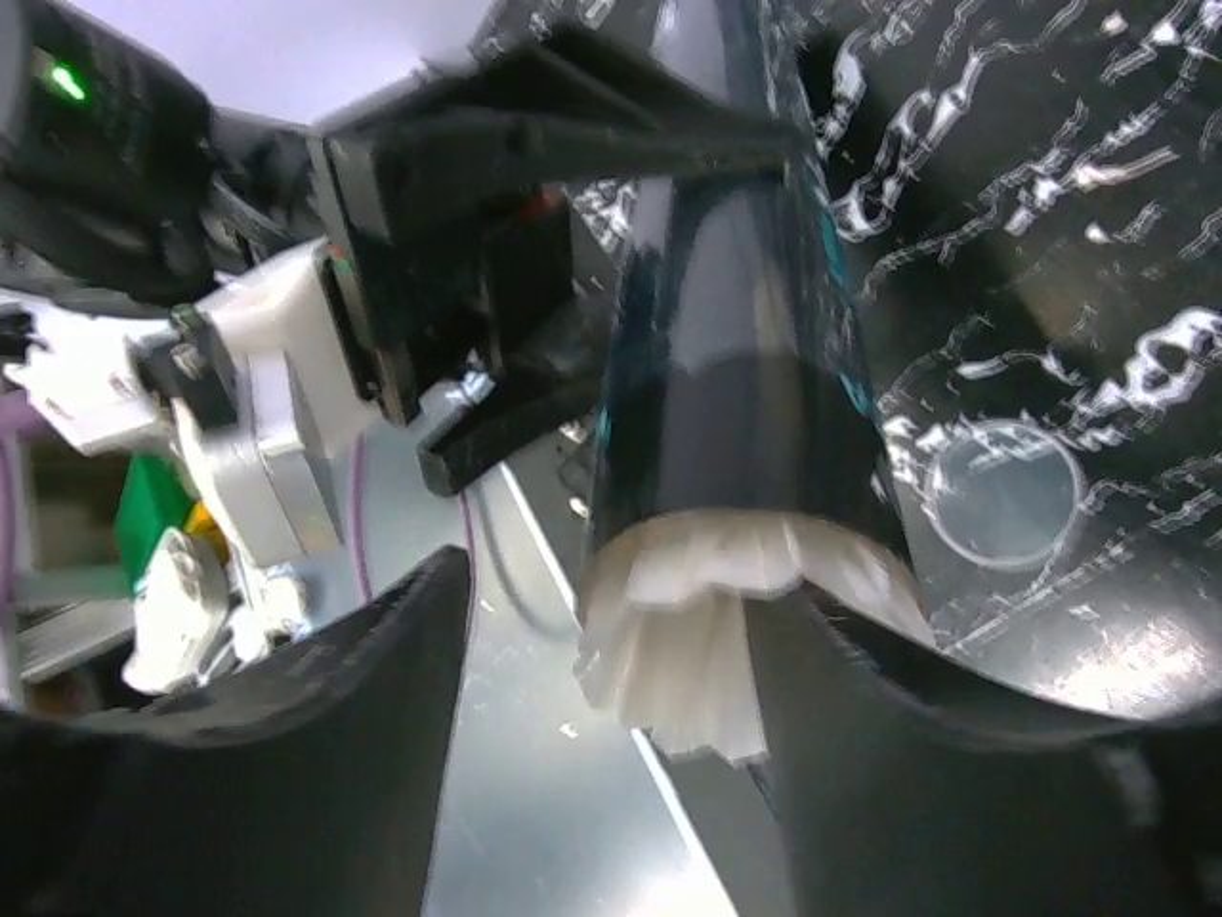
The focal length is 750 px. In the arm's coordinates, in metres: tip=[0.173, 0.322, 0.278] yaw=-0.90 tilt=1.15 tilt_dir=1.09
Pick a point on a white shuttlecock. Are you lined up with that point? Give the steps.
White shuttlecock: pixel (663, 660)
Where the gripper would land if lowered straight down: (1002, 554)
Offset right in the picture: about 0.015 m (measured parallel to the ground, though from here the point appears left of the landing spot)
Offset up in the picture: about -0.017 m
Picture right, in the arm's axes = (cos(yaw), sin(yaw)) = (cos(-0.90), sin(-0.90)) = (0.622, -0.783)
Picture up, in the arm's axes = (-sin(yaw), cos(yaw)) = (0.783, 0.622)
Move = offset right * picture right + offset up * picture up = 0.015 * (0.622, -0.783) + (-0.017) * (0.783, 0.622) = (-0.004, -0.022) m
Goal = tip + move = (0.173, 0.322) + (-0.004, -0.022) = (0.169, 0.300) m
Distance to move = sqrt((-0.004)^2 + (-0.022)^2) = 0.022 m
Lined up (within 0.02 m)? 0.022 >= 0.02, so no
